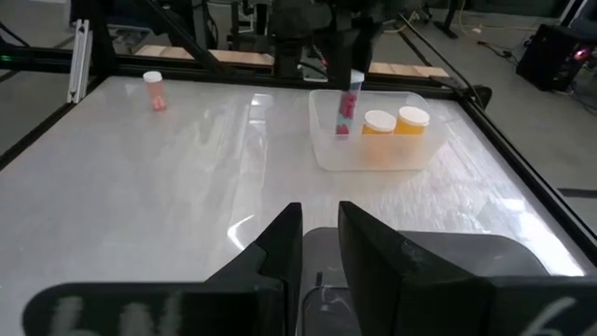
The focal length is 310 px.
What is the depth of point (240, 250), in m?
0.319
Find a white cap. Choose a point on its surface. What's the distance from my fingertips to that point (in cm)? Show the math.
Where the fingertips would meet: at (325, 219), depth ≈ 10.9 cm
White cap: at (413, 116), depth ≈ 42.8 cm
Ahead = object depth - fingertip depth = 42.8 - 10.9 = 31.9 cm
Right of the fingertips ≈ 15.5 cm
Down from the fingertips ≈ -9.1 cm
Distance = sqrt(ahead^2 + right^2 + down^2) = sqrt(31.9^2 + 15.5^2 + (-9.1)^2) = 36.6 cm
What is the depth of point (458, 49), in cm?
342.4
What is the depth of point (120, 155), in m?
0.422
